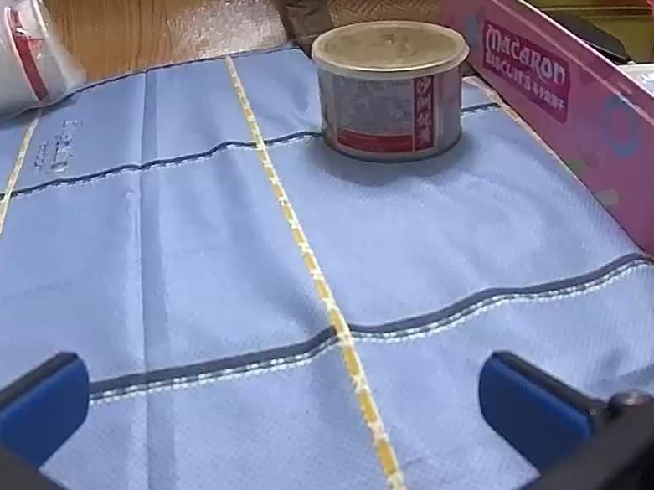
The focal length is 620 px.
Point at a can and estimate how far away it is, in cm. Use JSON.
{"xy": [391, 90], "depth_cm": 30.5}
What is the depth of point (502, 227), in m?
0.271
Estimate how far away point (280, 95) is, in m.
0.416
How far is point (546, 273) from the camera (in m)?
0.243
